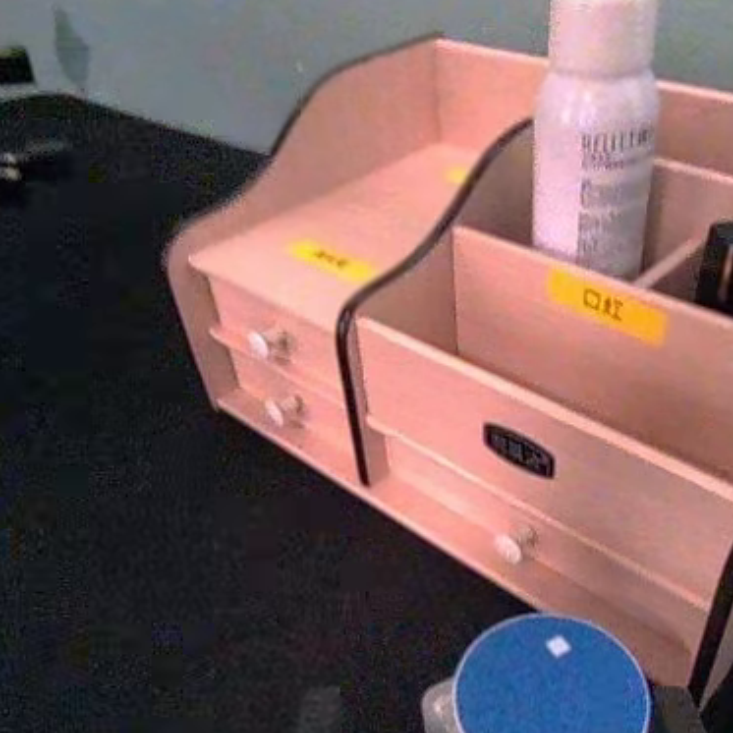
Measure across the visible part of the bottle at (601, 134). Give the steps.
True size ≈ 4.2 cm
Endpoints: (536, 131), (655, 137)
Size in pixels = sqrt((655 - 536)^2 + (137 - 131)^2) = 119 px
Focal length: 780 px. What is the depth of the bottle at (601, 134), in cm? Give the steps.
Distance from the camera = focal length * true size / size in pixels = 780 * 4.2 / 119 = 27.5 cm
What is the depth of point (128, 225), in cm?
57.4
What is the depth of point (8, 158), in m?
0.360
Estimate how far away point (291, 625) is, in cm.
30.0
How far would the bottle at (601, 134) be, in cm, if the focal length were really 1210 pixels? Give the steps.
Distance from the camera = focal length * true size / size in pixels = 1210 * 4.2 / 119 = 42.7 cm
